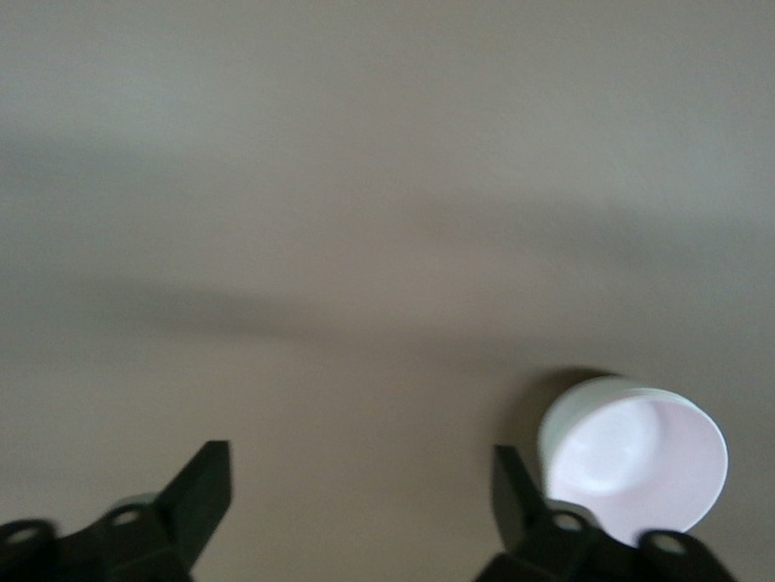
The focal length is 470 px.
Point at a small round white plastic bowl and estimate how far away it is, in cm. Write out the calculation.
Position in the image: (631, 451)
Endpoints: (552, 407), (711, 505)
Apparent span = √((711 - 552)² + (505 - 407)²) = 187 px
Real span ≈ 11.7 cm
Depth = focal length × real span / apparent span = 470 × 11.7 / 187 = 29.4 cm
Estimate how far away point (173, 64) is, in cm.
27.0
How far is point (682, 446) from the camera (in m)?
0.309
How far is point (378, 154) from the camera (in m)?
0.287
